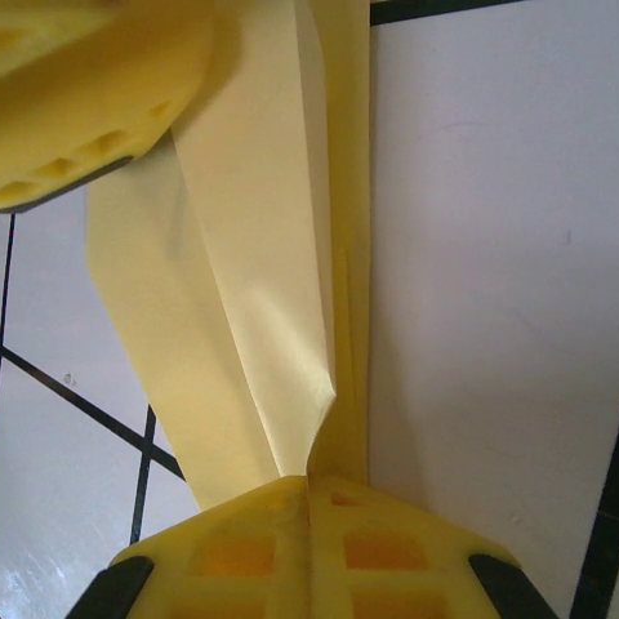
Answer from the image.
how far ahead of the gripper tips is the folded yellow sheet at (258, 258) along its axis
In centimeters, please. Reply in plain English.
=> Depth-wise, along the approach, the folded yellow sheet at (258, 258) lies in front of the fingers by 2.1 cm.
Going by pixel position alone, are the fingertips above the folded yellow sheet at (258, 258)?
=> No.
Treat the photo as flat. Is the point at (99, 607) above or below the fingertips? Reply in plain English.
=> In the photo, the point at (99, 607) is below the fingertips.
